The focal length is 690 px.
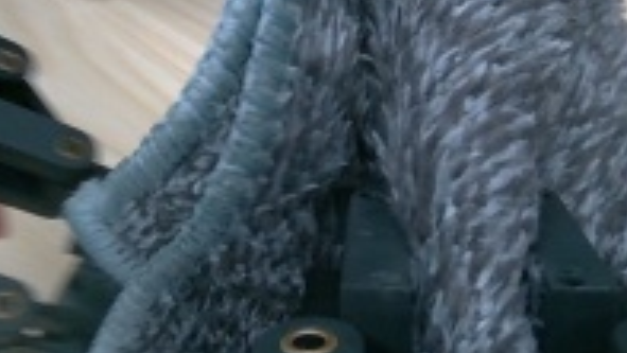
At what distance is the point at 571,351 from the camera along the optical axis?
2.90 inches

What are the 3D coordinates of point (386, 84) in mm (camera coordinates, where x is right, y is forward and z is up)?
(10, 94, 13)

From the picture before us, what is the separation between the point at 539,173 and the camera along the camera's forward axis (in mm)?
87

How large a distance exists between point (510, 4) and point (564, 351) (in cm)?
4.5

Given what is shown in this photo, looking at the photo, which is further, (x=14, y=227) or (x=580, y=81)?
(x=14, y=227)

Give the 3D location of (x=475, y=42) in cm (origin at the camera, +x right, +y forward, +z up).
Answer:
(2.1, 8.9, 1.7)

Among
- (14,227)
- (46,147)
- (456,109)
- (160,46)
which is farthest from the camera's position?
(160,46)

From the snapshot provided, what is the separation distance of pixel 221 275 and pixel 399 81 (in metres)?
0.036

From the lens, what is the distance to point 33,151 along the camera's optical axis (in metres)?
0.137

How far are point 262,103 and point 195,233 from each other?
0.020 meters

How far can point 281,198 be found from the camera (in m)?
0.095

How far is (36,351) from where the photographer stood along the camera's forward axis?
10.3 cm

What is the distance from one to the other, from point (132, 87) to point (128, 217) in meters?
0.203

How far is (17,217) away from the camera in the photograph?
26.4cm

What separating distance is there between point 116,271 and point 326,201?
0.031 m

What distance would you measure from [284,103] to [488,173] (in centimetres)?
2.9

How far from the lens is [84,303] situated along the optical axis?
0.107 m

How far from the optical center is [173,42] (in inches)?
11.96

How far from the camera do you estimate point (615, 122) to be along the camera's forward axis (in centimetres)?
10.1

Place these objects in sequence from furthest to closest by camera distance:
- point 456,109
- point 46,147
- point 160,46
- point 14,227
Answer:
point 160,46, point 14,227, point 46,147, point 456,109

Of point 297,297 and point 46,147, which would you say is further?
point 46,147

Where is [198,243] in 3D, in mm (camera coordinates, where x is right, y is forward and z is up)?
(-15, 96, -9)
